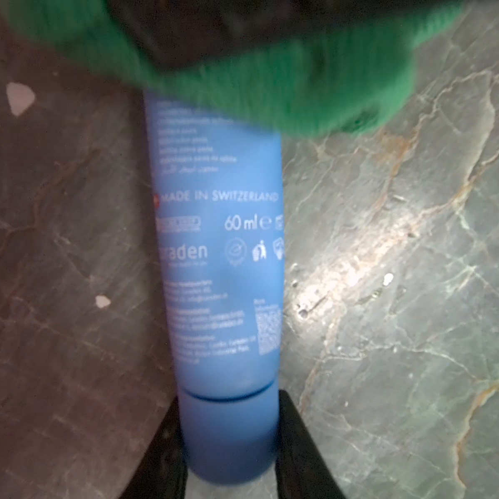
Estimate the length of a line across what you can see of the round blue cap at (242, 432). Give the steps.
Physical span ≈ 2.5 cm
Opposite edges: (183, 438), (277, 430)
Span in pixels = √((277 − 183)² + (438 − 430)²) = 94 px
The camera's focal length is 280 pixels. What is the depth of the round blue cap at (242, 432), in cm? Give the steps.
Depth = focal length × physical span / span in pixels = 280 × 2.5 / 94 = 7.4 cm
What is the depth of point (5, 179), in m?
0.088
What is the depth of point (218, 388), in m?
0.069
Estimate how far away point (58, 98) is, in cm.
8.5
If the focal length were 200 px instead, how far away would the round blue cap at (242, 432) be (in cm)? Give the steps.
Depth = focal length × physical span / span in pixels = 200 × 2.5 / 94 = 5.3 cm
